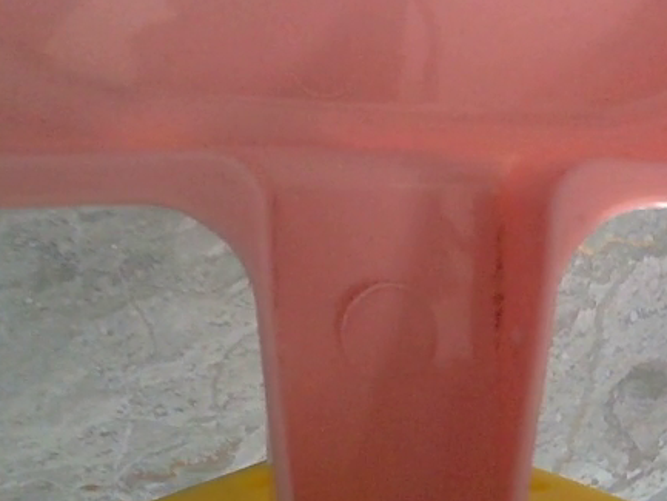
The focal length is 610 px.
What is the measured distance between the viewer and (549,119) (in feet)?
0.260

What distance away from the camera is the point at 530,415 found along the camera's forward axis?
5.3 cm

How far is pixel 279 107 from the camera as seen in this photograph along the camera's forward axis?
0.084 meters

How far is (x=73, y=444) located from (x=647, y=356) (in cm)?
16.9

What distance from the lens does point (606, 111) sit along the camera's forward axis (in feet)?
0.259

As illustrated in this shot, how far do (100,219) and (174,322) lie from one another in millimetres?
32

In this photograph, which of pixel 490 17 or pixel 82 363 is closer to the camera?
pixel 490 17

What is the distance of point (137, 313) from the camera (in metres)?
0.161

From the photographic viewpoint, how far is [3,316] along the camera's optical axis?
0.160 metres

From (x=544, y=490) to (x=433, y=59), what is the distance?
0.057 m

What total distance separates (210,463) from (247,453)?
0.036ft

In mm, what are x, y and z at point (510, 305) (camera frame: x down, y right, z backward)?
(5, 16, -52)

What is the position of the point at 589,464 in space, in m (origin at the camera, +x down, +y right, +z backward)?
(0.069, 0.082, -0.187)

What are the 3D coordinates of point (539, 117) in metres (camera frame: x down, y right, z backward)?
(-0.018, 0.028, -0.080)

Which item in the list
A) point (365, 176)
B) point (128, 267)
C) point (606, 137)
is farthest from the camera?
point (128, 267)

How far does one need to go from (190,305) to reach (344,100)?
94mm

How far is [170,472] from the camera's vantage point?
17.9 centimetres

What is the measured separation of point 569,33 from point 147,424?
14.8cm

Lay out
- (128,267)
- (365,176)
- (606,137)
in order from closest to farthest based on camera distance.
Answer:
(365,176), (606,137), (128,267)

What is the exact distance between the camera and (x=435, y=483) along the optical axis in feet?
0.189

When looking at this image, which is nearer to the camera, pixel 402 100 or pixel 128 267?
pixel 402 100

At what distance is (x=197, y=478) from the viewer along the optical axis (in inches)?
7.09
